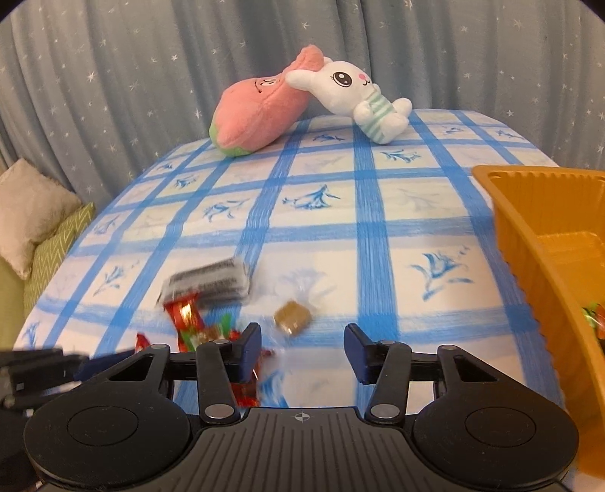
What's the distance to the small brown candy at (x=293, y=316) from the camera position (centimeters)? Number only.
19.2

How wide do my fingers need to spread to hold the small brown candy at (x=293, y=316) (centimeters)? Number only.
2.3

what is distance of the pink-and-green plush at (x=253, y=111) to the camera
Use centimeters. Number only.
38.6

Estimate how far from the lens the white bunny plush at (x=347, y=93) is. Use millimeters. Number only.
341

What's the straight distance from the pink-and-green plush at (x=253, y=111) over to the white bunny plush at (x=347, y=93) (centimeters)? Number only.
14.5

